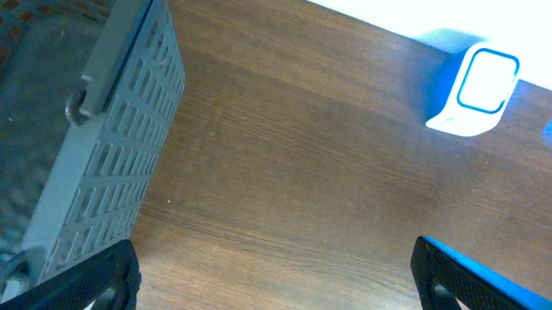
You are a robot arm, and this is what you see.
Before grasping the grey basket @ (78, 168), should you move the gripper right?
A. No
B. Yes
A
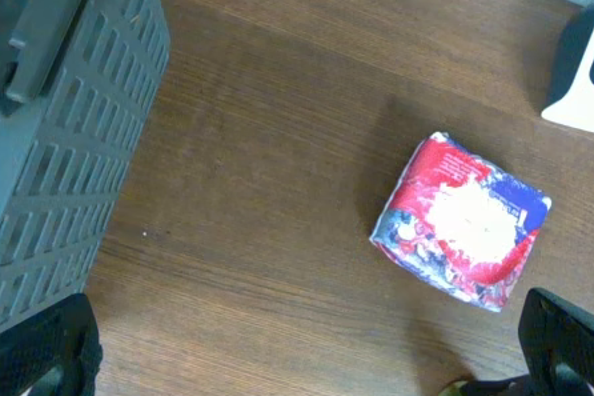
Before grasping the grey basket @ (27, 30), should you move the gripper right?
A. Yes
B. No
B
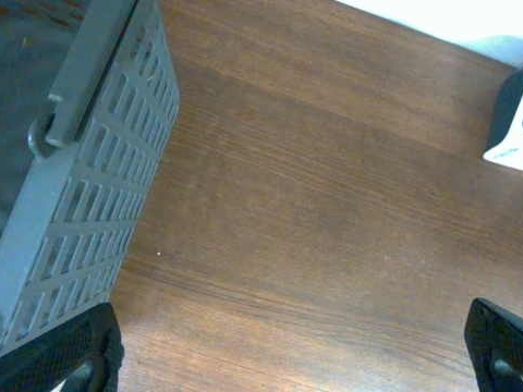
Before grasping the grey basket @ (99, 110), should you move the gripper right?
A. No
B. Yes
A
